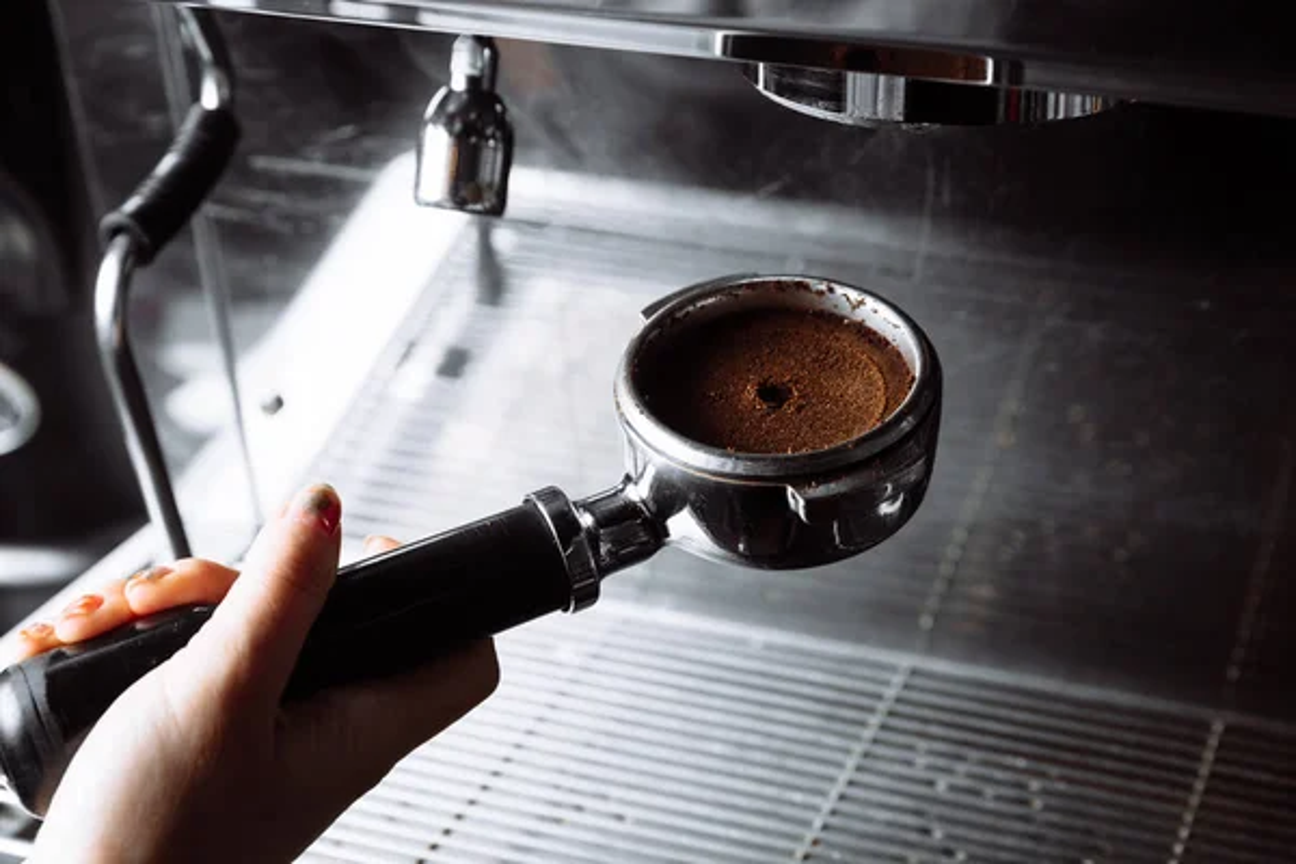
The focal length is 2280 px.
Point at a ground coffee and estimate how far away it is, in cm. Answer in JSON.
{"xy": [774, 381], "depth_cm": 48.8}
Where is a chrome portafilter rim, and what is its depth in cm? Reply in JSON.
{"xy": [774, 297], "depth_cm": 50.7}
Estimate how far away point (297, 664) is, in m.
0.45
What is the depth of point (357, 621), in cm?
46.0
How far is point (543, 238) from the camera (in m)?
0.60
